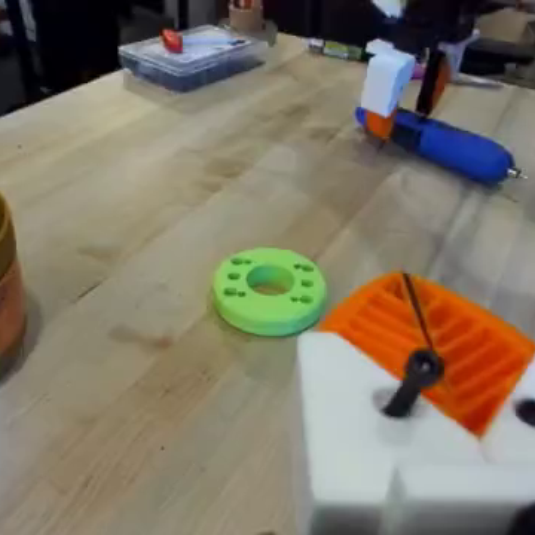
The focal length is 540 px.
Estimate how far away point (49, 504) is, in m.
0.292
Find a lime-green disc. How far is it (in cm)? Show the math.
Pixel: (269, 289)
Endpoints: (213, 292), (326, 292)
Apparent size = 326 - 213 = 113 px
Real size: about 8.6 cm
Distance from the camera = focal length * real size / apparent size = 540 * 8.6 / 113 = 41.1 cm
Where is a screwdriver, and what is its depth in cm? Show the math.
Pixel: (461, 150)
Endpoints: (394, 125), (525, 177)
Apparent size = sqrt((525 - 394)^2 + (177 - 125)^2) = 141 px
Real size: about 16.1 cm
Distance from the camera = focal length * real size / apparent size = 540 * 16.1 / 141 = 61.7 cm
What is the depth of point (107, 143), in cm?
62.5
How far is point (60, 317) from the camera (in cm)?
40.3
